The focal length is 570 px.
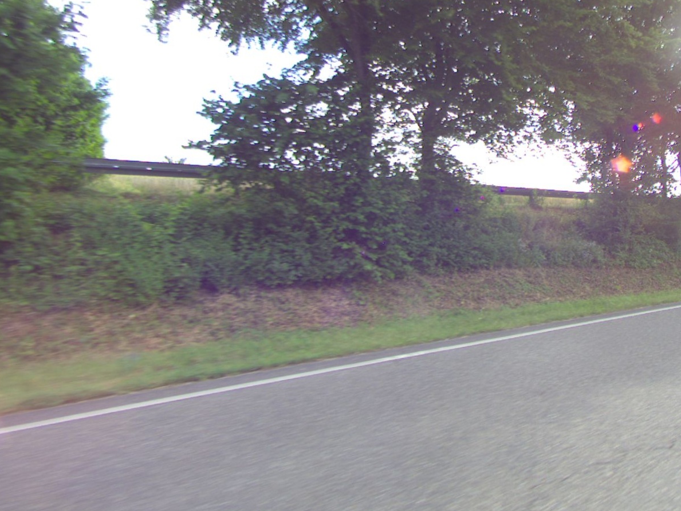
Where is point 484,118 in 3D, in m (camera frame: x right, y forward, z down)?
(3.49, 13.38, -3.19)

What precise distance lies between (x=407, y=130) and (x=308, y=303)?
20.6 ft

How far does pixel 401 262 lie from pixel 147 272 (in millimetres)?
5871

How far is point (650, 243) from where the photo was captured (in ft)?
69.3

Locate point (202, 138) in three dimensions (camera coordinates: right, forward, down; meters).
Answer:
(-2.47, 10.54, -2.05)

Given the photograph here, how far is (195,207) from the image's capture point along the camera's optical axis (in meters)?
11.6

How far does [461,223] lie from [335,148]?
422 cm

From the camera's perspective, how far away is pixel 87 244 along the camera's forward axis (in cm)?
996

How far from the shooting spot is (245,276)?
10709 millimetres

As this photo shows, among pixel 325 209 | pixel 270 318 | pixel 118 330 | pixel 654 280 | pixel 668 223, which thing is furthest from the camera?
pixel 668 223

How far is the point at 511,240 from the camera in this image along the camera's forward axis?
1560 centimetres

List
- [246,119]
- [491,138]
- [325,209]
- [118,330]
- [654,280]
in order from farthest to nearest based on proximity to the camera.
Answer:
[654,280], [491,138], [325,209], [246,119], [118,330]

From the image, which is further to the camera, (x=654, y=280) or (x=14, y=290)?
(x=654, y=280)

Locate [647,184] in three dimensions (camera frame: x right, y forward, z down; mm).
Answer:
(10832, 18948, -2413)

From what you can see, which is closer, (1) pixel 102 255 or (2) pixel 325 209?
(1) pixel 102 255

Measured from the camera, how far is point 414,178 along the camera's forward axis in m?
15.7

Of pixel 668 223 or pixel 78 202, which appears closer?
pixel 78 202

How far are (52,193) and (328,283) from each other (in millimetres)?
5370

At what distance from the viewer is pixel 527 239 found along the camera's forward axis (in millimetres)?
15959

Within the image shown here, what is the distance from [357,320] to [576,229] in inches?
453

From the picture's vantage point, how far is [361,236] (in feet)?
41.0

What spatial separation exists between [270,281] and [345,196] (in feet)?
8.65

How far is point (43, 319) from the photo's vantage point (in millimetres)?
8560
